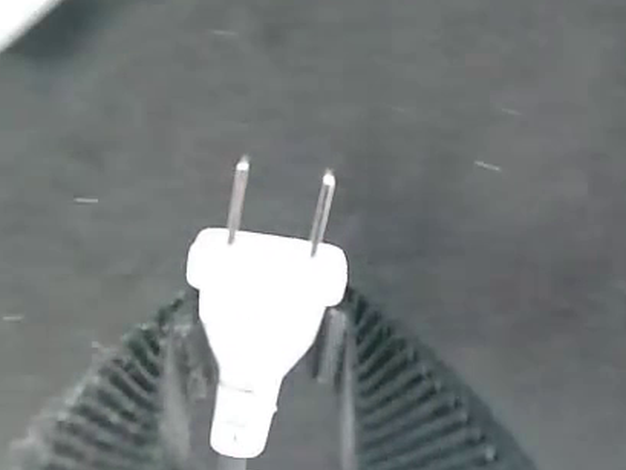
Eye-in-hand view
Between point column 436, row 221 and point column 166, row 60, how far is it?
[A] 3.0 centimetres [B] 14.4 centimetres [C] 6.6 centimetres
C
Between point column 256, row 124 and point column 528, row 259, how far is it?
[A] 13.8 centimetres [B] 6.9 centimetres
B
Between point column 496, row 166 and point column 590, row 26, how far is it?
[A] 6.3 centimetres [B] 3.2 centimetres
B
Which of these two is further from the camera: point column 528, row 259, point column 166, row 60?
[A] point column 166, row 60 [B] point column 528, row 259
B
